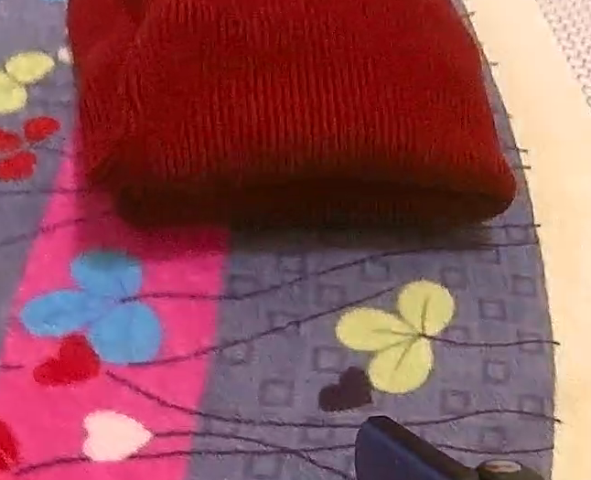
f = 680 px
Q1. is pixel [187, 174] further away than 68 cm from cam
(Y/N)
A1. N

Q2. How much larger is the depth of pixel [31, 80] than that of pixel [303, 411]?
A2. 9.7 cm

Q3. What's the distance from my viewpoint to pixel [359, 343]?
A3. 38.0 cm

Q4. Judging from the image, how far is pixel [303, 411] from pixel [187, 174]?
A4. 14.0 cm

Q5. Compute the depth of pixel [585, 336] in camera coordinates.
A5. 41.2 cm

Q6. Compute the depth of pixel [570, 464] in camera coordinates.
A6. 36.5 cm

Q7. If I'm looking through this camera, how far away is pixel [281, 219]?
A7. 41.6 cm

